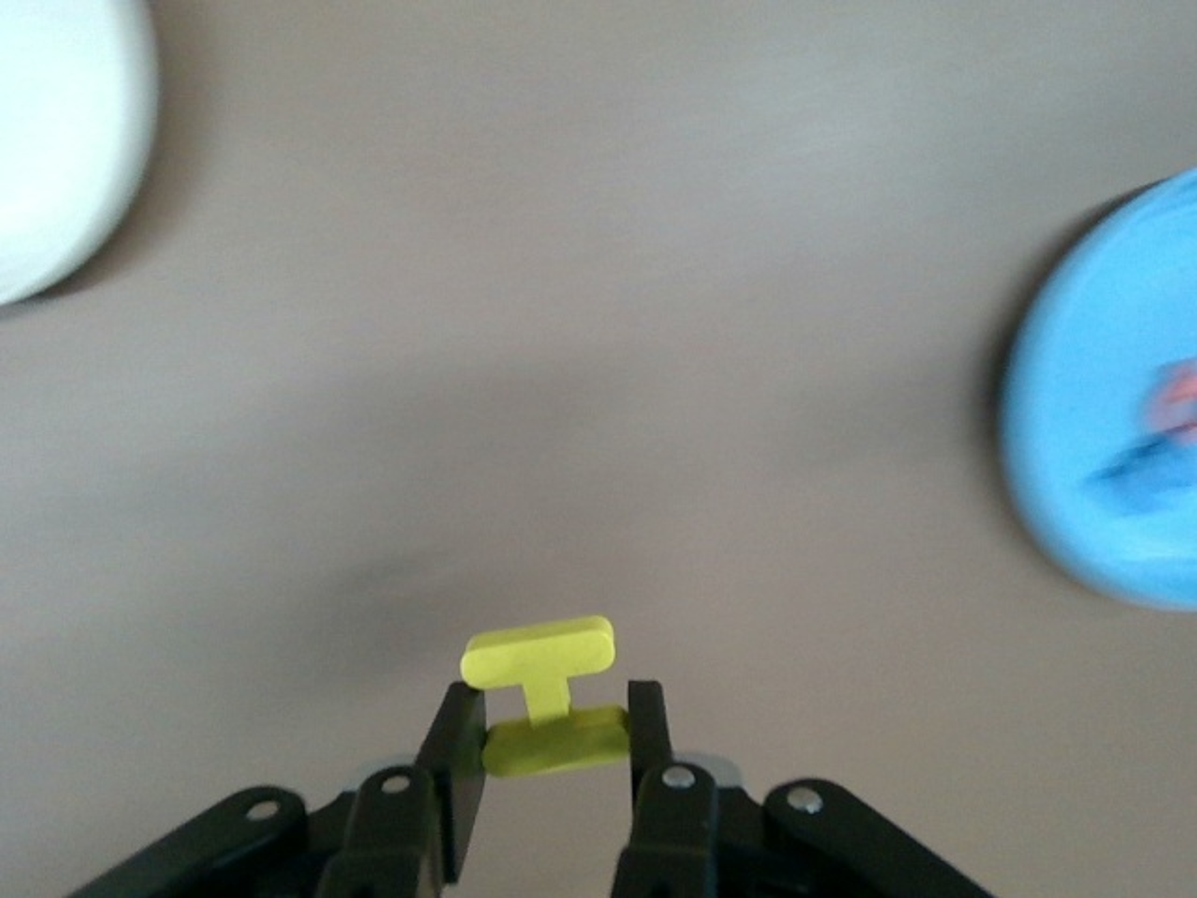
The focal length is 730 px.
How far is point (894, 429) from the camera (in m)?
0.332
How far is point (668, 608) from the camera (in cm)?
35.2
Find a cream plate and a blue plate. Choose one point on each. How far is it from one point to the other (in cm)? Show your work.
Cream plate: at (47, 152), depth ≈ 29.6 cm
Blue plate: at (1085, 431), depth ≈ 32.6 cm
Offset in the image plane ≈ 46.3 cm
Depth offset = 32.6 - 29.6 = 3.0 cm
Total distance = √(offset in the image plane² + depth offset²) = √(46.3² + 3.0²) = 46.4 cm
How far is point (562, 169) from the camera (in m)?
0.306
